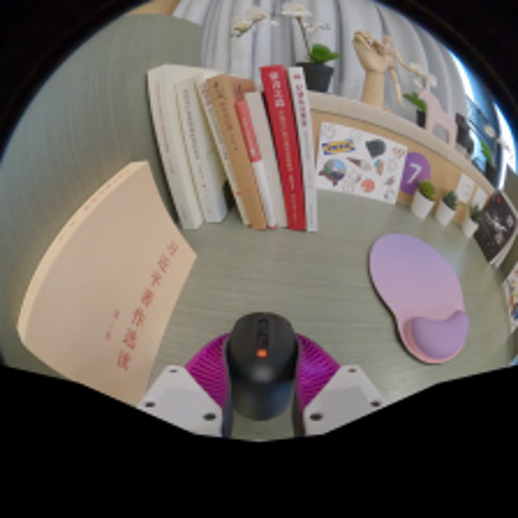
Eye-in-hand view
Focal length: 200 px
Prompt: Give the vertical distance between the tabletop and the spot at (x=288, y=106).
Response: Its height is 0.188 m.

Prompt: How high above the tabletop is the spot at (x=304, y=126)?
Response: Its height is 0.164 m.

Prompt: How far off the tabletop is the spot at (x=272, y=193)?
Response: Its height is 0.064 m.

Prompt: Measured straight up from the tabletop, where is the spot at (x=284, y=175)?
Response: It's 0.093 m up.

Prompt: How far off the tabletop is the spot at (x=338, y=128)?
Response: Its height is 0.142 m.

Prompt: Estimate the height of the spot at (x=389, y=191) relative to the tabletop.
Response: It's 0.028 m up.

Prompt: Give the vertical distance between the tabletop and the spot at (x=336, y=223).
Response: It's 0.000 m up.

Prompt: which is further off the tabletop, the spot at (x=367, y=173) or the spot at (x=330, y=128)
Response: It's the spot at (x=330, y=128).

